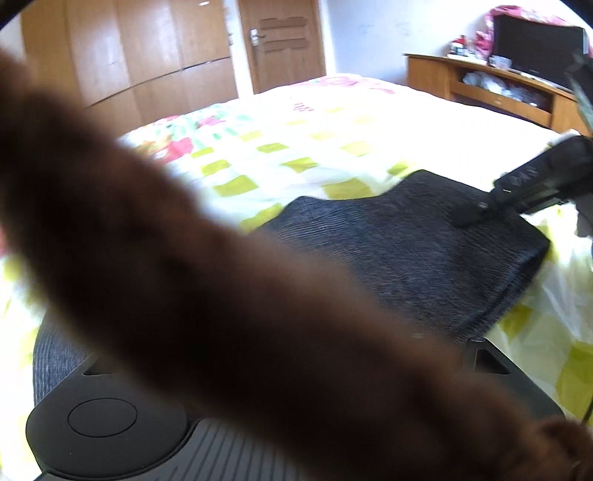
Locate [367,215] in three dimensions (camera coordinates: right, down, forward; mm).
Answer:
(69, -40, 265)

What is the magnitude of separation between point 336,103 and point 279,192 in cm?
47.6

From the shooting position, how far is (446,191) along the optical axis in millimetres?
248

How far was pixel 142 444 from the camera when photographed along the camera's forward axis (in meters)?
0.04

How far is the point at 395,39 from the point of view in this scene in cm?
172.3

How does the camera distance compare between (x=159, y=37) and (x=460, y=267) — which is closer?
(x=460, y=267)

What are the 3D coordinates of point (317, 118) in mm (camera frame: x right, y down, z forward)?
(46, -313, 582)

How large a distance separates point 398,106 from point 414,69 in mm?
1106

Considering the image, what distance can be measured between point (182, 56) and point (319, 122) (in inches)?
72.97

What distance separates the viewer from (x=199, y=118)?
0.81 m

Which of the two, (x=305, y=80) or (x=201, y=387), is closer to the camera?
(x=201, y=387)

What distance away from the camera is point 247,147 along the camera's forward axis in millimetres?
490

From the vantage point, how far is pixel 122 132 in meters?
1.71

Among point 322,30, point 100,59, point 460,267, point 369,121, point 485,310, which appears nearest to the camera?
point 485,310

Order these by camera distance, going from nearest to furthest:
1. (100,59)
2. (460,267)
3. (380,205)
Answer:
1. (460,267)
2. (380,205)
3. (100,59)

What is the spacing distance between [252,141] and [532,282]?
1.680 ft

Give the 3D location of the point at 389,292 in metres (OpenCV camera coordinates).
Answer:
(0.069, 0.027, 0.197)

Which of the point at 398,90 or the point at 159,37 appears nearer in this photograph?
the point at 398,90

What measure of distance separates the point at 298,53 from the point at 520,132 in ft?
9.06

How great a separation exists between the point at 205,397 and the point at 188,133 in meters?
0.76

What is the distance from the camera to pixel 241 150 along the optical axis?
1.574 ft

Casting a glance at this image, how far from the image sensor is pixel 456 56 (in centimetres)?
114.4

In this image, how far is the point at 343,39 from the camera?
7.440 feet
